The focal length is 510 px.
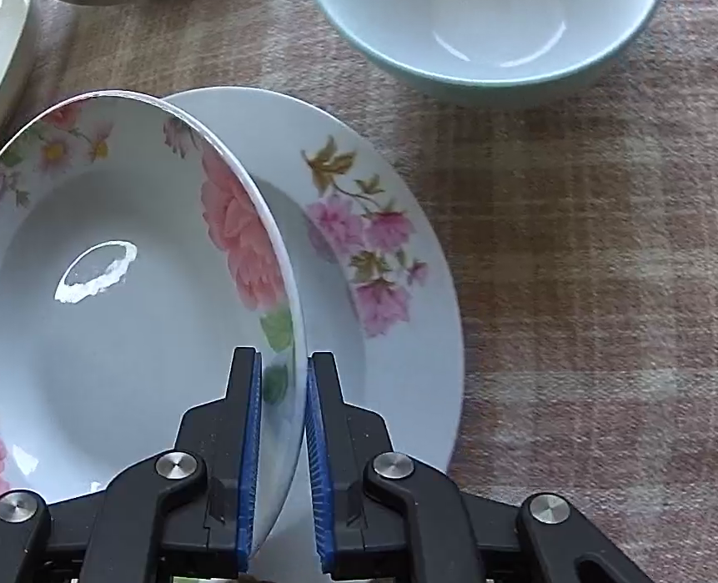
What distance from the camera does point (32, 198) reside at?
0.171m

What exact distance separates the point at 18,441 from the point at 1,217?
9.5 cm

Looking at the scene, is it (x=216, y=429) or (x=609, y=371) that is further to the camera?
(x=609, y=371)

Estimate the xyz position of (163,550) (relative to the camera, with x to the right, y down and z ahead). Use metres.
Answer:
(-0.027, 0.039, 0.065)

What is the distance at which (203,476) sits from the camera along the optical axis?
0.077 meters

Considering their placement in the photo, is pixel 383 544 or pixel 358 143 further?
pixel 358 143

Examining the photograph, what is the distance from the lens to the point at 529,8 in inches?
5.86

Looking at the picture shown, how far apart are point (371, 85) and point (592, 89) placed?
3.31 inches

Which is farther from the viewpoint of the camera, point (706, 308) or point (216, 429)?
point (706, 308)

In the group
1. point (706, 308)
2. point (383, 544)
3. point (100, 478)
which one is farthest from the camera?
point (100, 478)

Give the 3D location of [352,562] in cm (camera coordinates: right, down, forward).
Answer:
(0.0, 4.1, 7.0)

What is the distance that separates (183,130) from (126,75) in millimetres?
133

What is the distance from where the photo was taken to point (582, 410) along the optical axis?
152mm

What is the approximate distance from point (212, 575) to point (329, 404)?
43mm

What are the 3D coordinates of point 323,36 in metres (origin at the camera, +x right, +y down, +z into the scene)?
(-0.012, -0.104, 0.191)

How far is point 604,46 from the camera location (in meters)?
0.117

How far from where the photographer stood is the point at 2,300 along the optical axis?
180mm

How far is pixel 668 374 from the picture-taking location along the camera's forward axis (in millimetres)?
143

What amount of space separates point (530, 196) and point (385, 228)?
0.176 ft

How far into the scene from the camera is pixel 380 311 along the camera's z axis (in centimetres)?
15.1

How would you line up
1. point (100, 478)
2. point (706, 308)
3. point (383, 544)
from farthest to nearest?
point (100, 478) > point (706, 308) > point (383, 544)

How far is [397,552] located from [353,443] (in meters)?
0.025

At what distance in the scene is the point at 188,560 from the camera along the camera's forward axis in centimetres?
6.6
